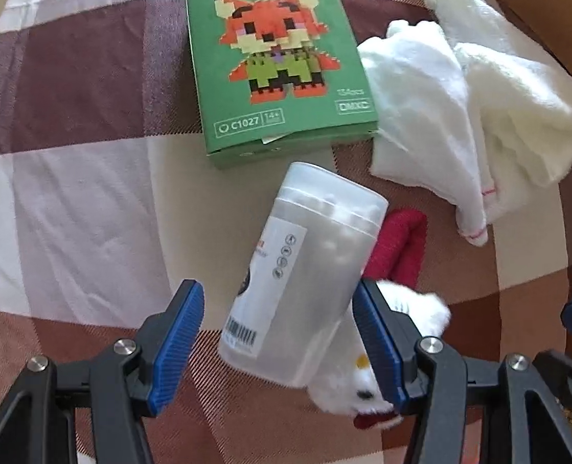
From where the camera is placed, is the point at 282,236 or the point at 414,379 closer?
the point at 414,379

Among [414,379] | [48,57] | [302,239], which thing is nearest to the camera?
[414,379]

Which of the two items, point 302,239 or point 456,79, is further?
point 456,79

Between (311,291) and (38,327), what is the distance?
187 mm

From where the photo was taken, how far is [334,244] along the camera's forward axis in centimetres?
11.4

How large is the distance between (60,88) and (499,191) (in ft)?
1.021

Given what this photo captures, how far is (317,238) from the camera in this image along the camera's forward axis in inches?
4.49

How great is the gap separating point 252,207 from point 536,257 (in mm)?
238

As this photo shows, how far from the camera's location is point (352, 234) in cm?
11.4

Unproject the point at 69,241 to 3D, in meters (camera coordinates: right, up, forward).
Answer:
(-0.136, -0.009, 0.164)

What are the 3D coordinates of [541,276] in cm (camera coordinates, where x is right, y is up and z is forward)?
(22.3, -4.5, 20.6)

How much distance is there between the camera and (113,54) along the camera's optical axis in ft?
0.563

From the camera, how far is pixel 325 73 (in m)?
0.145

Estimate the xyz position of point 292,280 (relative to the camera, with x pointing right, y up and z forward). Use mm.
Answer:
(2, -18, 115)

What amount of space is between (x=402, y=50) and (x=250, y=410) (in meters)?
0.253

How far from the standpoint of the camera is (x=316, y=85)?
0.475 ft

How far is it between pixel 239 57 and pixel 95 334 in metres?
0.185

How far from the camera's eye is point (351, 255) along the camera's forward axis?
0.378ft

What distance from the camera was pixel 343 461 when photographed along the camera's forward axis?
0.189 metres

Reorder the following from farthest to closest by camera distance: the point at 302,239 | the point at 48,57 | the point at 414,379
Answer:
the point at 48,57 → the point at 302,239 → the point at 414,379

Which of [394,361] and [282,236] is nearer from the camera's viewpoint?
[394,361]

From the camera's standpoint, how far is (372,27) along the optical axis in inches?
7.58

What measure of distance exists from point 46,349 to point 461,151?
0.301 m
